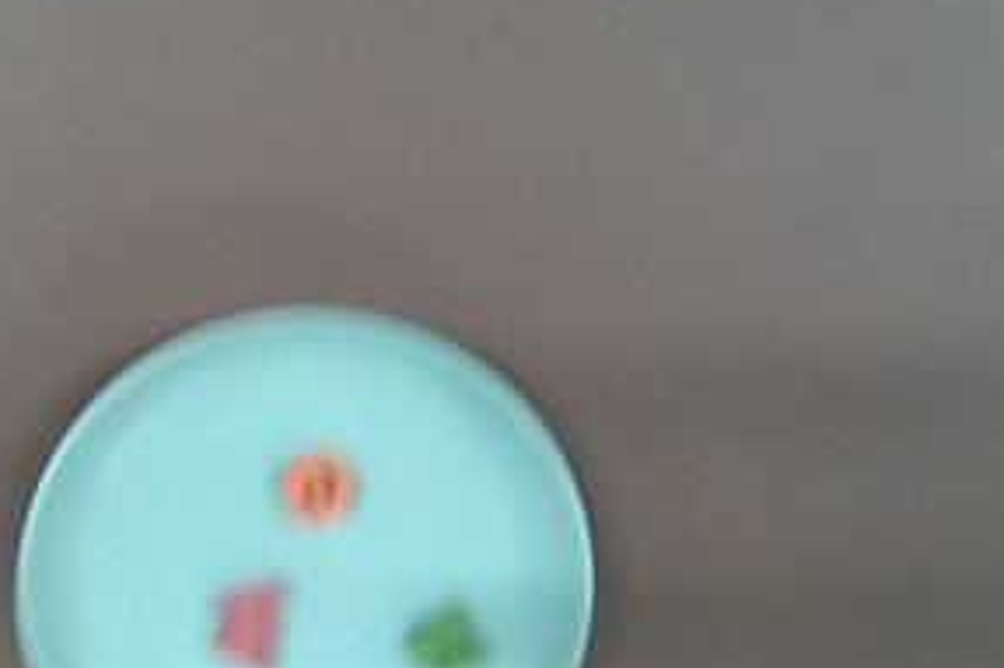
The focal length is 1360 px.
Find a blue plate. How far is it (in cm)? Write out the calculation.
Position in the image: (306, 578)
Endpoints: (19, 585), (592, 585)
Size in the image = 592 - 19 = 573 px
Physical size ≈ 19.9 cm
Depth = focal length · physical size / size in the image = 1360 · 19.9 / 573 = 47.2 cm
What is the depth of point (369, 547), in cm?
48.7
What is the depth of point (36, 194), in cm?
45.9
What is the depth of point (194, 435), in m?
0.475
